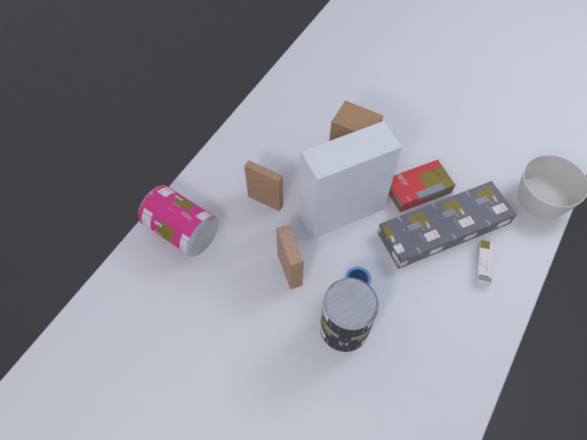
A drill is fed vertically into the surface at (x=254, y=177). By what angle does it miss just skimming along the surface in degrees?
0

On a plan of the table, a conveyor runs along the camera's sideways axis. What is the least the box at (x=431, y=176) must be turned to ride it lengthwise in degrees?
23

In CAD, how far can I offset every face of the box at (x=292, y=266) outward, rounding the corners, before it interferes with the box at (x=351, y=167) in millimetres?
44

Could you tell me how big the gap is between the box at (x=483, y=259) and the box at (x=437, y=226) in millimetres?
10

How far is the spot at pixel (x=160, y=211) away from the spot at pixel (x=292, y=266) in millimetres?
228

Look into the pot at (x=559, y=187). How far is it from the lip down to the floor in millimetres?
51

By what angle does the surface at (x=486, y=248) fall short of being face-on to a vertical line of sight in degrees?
0

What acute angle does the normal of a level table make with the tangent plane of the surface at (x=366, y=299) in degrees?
90

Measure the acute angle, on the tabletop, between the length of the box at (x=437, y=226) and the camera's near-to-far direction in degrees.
66

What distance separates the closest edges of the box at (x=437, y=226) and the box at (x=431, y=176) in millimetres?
19

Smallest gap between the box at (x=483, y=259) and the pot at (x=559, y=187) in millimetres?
93

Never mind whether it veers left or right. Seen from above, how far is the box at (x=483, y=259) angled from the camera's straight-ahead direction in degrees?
12

